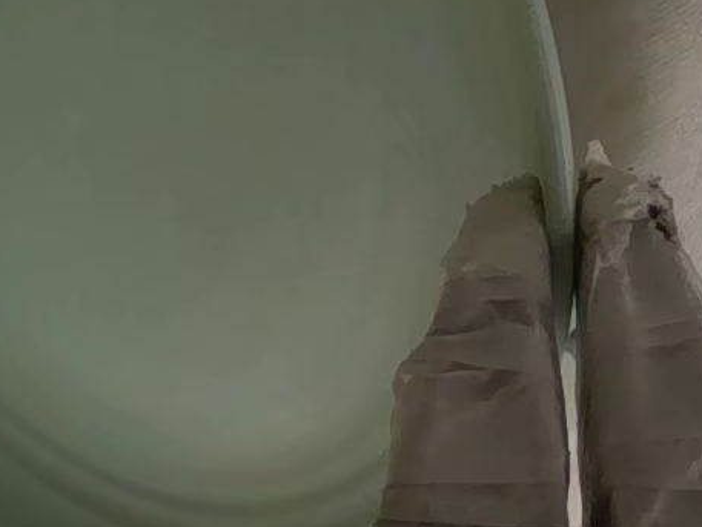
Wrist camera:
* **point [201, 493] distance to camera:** 20.3 cm
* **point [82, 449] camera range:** 21.3 cm
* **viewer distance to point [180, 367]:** 20.0 cm
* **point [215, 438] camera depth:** 20.0 cm
